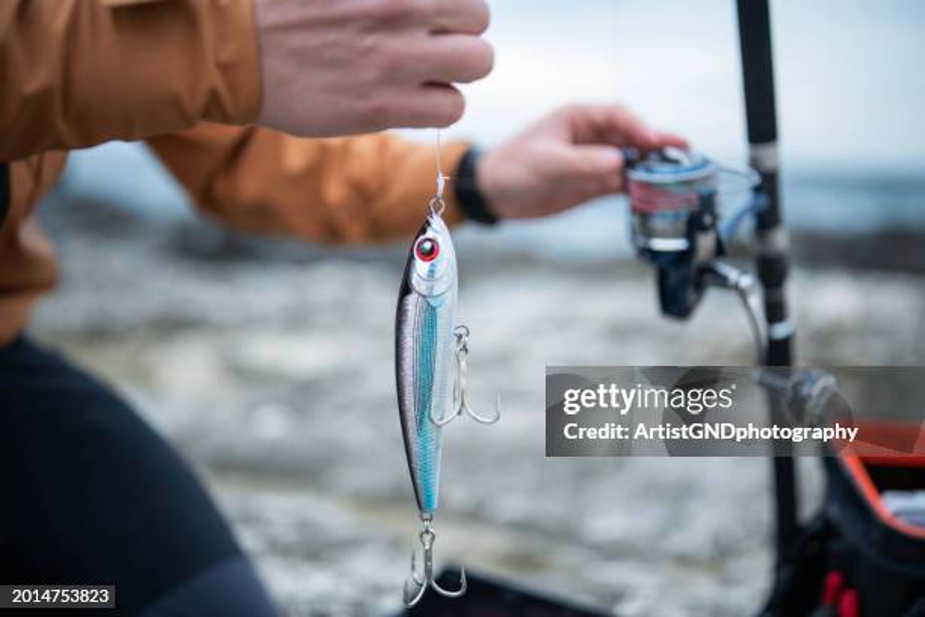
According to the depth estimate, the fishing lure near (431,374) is 537mm from the camera.
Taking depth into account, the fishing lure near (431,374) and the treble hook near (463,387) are 12mm apart.
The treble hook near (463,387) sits 533mm from the camera.
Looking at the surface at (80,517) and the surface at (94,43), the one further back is the surface at (80,517).
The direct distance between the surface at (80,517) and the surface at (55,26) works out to 281mm.
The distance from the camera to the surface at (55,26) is 538mm.
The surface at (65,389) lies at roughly 773mm from the camera.
